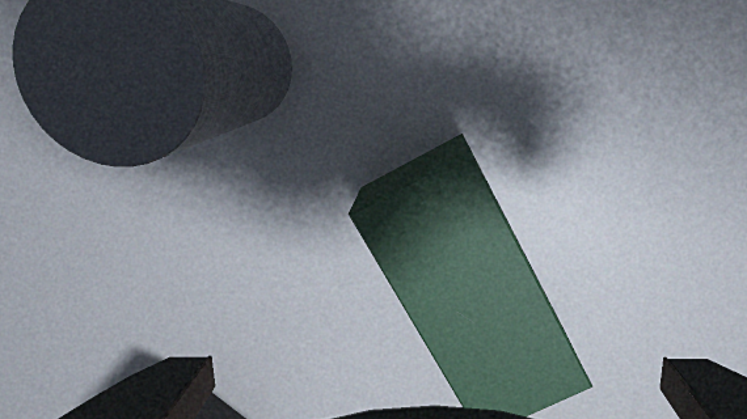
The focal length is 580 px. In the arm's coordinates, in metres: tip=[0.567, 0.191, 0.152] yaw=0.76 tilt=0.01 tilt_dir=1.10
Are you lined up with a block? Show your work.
Block: at (468, 283)
Spot straight below the gripper: (432, 274)
Error right in the image ≈ 0.011 m
Error up in the image ≈ -0.003 m
Image right, in the arm's axes = (cos(yaw), sin(yaw)) = (cos(0.76), sin(0.76)) = (0.725, 0.689)
Image up, in the arm's axes = (-sin(yaw), cos(yaw)) = (-0.689, 0.725)
Move = error right · image right + error up · image up = 0.011 · (0.725, 0.689) + (-0.003) · (-0.689, 0.725) = (0.010, 0.005) m
New position = tip + move = (0.567, 0.191) + (0.010, 0.005) = (0.577, 0.196) m
Length of the move = √(0.010² + 0.005²) = 0.011 m
Lined up (within 0.02 m)? 0.011 < 0.02, so yes
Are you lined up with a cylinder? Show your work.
Cylinder: at (143, 66)
Spot straight below the gripper: (432, 274)
Error right in the image ≈ -0.060 m
Error up in the image ≈ 0.064 m
Image right, in the arm's axes = (cos(yaw), sin(yaw)) = (cos(0.76), sin(0.76)) = (0.725, 0.689)
Image up, in the arm's axes = (-sin(yaw), cos(yaw)) = (-0.689, 0.725)
Move = error right · image right + error up · image up = -0.060 · (0.725, 0.689) + 0.064 · (-0.689, 0.725) = (-0.088, 0.005) m
New position = tip + move = (0.567, 0.191) + (-0.088, 0.005) = (0.479, 0.196) m
Length of the move = √((-0.088)² + 0.005²) = 0.088 m
Lined up (within 0.02 m)? 0.088 ≥ 0.02, so no
